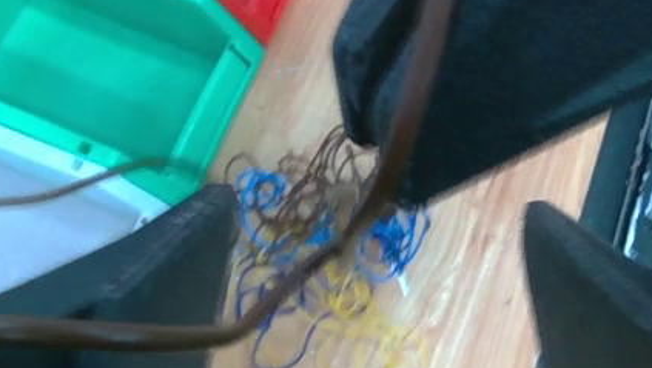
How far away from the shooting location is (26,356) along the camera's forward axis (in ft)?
0.23

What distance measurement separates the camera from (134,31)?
471mm

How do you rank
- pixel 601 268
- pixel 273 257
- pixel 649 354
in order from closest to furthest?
pixel 649 354, pixel 601 268, pixel 273 257

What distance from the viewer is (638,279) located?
0.10 meters

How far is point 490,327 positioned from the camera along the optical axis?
0.45 metres

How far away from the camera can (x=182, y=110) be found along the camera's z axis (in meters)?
0.46

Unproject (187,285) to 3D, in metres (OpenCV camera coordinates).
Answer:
(-0.024, 0.017, 0.120)

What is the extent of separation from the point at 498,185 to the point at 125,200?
0.25 meters

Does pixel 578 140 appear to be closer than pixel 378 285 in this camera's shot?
No

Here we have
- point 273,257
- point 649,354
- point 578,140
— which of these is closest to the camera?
point 649,354

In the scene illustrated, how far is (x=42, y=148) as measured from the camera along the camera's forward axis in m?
0.37

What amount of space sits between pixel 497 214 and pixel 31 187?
0.31m

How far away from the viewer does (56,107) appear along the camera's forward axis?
45.3 cm

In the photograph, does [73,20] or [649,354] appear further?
[73,20]

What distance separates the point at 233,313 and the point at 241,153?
105 millimetres

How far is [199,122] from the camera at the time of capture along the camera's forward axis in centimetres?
41.6

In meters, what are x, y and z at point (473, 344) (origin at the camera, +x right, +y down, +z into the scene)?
(0.098, 0.105, 0.443)

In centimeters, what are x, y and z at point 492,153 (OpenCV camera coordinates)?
(1.4, -0.3, 5.3)

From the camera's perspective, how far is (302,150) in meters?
0.47

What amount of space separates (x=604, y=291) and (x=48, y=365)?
0.07m

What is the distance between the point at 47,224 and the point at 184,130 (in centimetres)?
10.9

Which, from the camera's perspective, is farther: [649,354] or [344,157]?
[344,157]

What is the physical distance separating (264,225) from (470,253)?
142 mm
